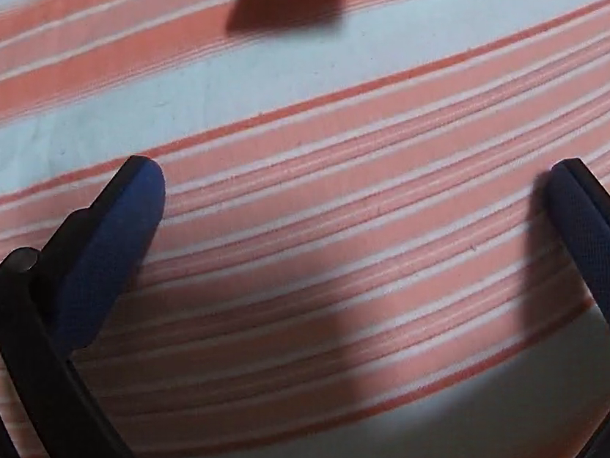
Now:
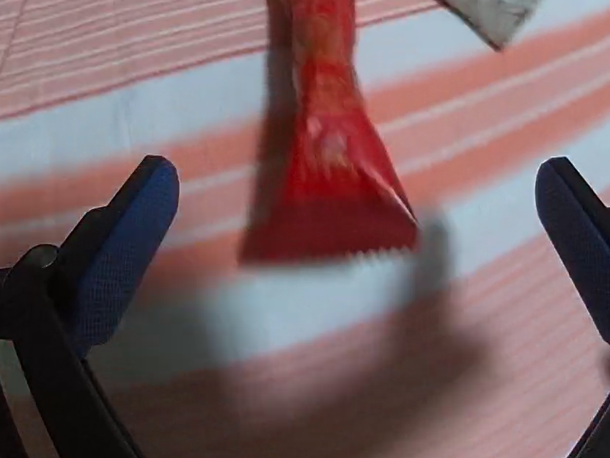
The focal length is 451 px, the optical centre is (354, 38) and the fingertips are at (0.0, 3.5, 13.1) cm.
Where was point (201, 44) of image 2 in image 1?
out of view
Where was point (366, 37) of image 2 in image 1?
out of view
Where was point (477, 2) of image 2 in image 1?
out of view
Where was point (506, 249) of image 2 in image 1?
[512, 29]
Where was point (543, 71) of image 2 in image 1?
out of view
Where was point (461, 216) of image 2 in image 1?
out of view
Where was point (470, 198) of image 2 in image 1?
out of view
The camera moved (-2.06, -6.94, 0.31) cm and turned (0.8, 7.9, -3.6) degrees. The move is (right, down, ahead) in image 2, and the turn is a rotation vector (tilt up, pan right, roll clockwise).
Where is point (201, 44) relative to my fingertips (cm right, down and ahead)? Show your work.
Same point in image 1: out of view, so can't triangulate
Depth by eye ≈ 16.1 cm
Right of the camera ≈ -5.7 cm
Down from the camera ≈ 0.2 cm
From the fingertips = (right, down, depth) - fingertips = (-5.7, 0.2, 16.1) - (0.0, 3.5, 13.1) = (-5.7, -3.3, 3.0) cm
Would closing now pinch that exact spot? no
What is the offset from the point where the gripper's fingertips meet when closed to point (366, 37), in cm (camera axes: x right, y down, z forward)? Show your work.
Same point in image 1: out of view, so can't triangulate
Depth by eye ≈ 17.5 cm
Right of the camera = (x - centre x) * depth / focal length = (366 - 354) * 17.5 / 451 = 0.5 cm
Down from the camera = (y - centre y) * depth / focal length = (37 - 38) * 17.5 / 451 = 0.0 cm
From the fingertips = (right, down, depth) - fingertips = (0.5, 0.0, 17.5) - (0.0, 3.5, 13.1) = (0.5, -3.5, 4.4) cm
Would closing now pinch that exact spot? no
